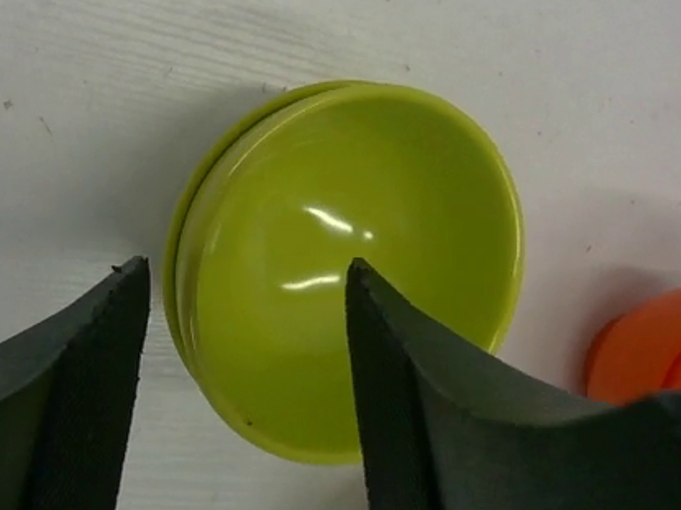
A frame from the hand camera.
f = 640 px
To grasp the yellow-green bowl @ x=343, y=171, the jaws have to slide right.
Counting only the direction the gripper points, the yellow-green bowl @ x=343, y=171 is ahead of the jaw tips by 65 millimeters.
